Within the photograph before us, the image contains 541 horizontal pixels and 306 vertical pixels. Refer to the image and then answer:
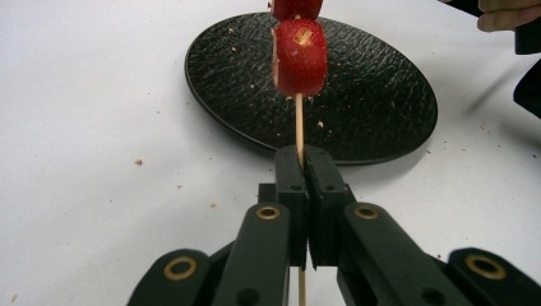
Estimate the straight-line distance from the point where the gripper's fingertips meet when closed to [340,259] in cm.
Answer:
4.4

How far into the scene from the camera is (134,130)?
0.625 ft

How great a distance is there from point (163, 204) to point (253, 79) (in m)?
0.124

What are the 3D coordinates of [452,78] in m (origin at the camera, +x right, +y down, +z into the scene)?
(0.199, -0.082, 0.301)

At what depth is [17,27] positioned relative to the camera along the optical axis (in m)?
0.251

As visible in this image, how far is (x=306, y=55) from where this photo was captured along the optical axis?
0.284 ft

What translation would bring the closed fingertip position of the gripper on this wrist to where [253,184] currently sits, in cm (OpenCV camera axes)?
(-2.1, 1.2, 6.1)

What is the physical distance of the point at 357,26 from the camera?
35.7 cm

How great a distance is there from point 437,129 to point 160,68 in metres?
0.246

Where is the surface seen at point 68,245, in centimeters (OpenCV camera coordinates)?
(-10.1, 4.6, 13.7)

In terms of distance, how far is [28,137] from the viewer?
175mm

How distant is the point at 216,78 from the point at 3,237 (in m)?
0.155

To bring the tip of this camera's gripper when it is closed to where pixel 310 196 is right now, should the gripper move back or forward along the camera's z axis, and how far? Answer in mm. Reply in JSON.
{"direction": "back", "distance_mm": 28}

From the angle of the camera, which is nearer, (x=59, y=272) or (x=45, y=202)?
(x=59, y=272)

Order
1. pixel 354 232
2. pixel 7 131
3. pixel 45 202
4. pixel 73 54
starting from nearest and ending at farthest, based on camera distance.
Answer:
pixel 354 232
pixel 45 202
pixel 7 131
pixel 73 54

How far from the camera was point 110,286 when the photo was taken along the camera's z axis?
5.02 inches

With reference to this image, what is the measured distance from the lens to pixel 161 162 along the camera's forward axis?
0.578 feet

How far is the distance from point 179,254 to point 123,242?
3.95 inches

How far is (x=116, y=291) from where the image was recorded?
0.126m

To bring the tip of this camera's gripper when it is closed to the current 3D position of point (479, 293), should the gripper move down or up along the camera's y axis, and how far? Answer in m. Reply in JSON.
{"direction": "down", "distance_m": 0.019}

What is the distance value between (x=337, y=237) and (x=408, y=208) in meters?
0.126

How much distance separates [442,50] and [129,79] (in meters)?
0.359

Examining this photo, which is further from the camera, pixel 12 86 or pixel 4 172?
pixel 12 86

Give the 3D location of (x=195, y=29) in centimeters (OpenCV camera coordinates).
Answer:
(-7.9, -13.0, 29.1)

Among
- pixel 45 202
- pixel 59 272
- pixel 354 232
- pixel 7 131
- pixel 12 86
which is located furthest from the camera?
pixel 12 86

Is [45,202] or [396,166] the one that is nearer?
[45,202]

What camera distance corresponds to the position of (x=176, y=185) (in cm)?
16.7
